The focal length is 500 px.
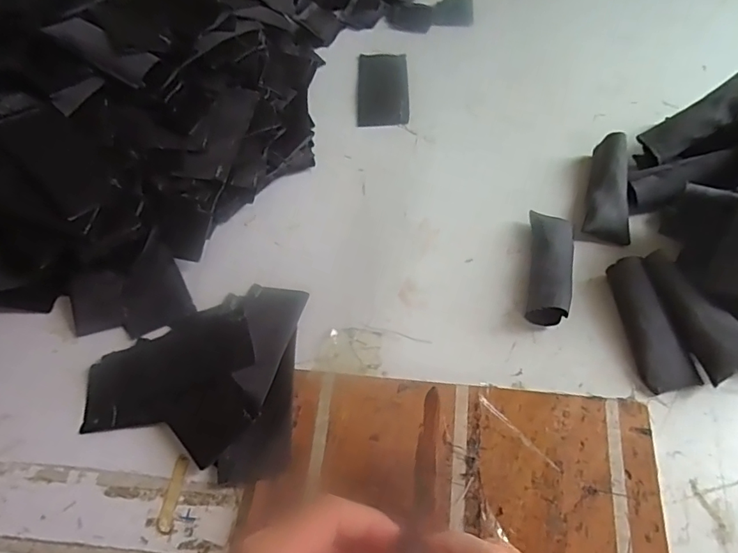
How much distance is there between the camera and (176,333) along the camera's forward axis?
0.425 metres

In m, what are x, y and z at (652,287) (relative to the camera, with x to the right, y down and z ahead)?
(0.224, 0.008, 0.380)

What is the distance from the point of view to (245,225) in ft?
1.581

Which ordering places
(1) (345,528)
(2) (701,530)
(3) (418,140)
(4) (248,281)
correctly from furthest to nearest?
1. (3) (418,140)
2. (4) (248,281)
3. (2) (701,530)
4. (1) (345,528)

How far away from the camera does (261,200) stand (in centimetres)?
48.9

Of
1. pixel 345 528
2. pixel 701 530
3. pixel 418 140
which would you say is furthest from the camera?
pixel 418 140

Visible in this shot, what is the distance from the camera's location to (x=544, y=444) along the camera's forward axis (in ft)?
1.131

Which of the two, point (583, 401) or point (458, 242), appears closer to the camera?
point (583, 401)

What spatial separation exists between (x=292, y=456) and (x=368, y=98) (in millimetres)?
388

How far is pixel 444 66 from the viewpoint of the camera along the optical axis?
577mm

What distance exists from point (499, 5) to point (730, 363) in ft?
1.668

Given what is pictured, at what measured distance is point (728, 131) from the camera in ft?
1.418

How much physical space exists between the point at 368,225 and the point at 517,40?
0.324 meters

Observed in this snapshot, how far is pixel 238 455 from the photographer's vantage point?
0.360 metres

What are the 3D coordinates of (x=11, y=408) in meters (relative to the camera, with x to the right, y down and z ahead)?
(-0.276, 0.102, 0.405)

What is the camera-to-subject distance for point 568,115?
517 millimetres

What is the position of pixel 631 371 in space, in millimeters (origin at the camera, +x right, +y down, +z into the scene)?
(205, 74, 375)

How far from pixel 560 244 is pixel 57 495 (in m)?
0.431

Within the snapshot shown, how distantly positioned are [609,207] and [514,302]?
0.125 m

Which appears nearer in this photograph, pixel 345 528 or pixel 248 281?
pixel 345 528

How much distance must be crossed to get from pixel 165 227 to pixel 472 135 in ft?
1.024

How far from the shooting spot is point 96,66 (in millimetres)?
473
